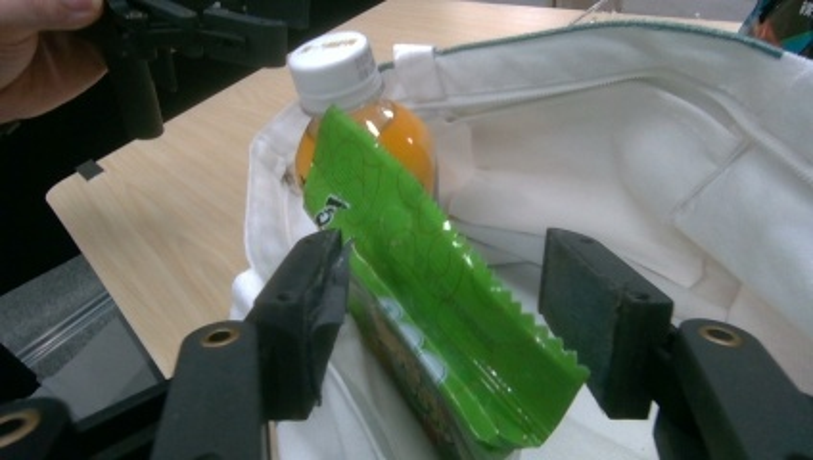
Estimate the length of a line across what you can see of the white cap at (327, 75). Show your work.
Physical span ≈ 2.8 cm
Edges: (296, 86), (373, 60)
Apparent span = √((373 − 296)² + (86 − 60)²) = 81 px
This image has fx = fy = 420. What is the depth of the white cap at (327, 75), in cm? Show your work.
Distance from the camera = focal length × physical span / apparent span = 420 × 2.8 / 81 = 14.5 cm
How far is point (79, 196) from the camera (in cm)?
44.8
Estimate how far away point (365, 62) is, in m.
0.14
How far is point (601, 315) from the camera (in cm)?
7.7
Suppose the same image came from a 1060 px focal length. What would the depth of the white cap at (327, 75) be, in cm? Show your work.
Distance from the camera = focal length × physical span / apparent span = 1060 × 2.8 / 81 = 36.6 cm
